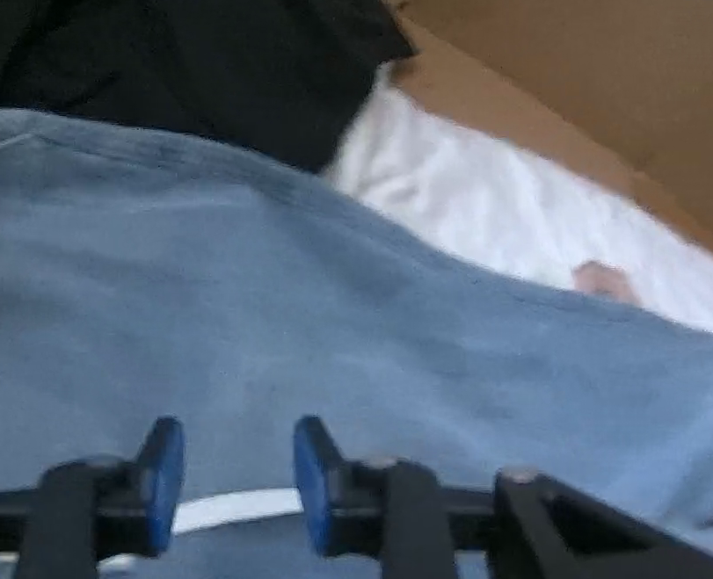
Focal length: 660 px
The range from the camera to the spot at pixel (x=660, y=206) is 59.8 centimetres.
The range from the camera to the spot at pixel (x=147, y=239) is 32.1 centimetres.
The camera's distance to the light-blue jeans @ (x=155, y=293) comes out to 31.4 centimetres.
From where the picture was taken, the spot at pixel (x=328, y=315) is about 35.6 centimetres away.
